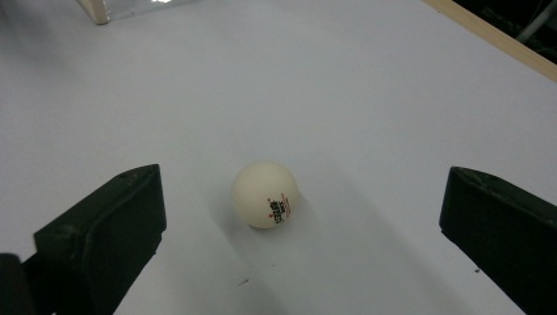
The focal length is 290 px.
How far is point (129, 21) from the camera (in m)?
0.271
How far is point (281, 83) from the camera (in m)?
0.251
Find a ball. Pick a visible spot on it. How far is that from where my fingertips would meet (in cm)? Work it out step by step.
Where the fingertips would meet: pixel (300, 173), depth: about 11.2 cm
Ball: pixel (264, 194), depth: about 15.2 cm
Ahead = object depth - fingertip depth = 15.2 - 11.2 = 4.0 cm
Right of the fingertips: about -1.6 cm
Down from the fingertips: about 1.4 cm
Total distance = sqrt(ahead^2 + right^2 + down^2) = sqrt(4.0^2 + (-1.6)^2 + 1.4^2) = 4.5 cm
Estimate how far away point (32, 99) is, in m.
0.208
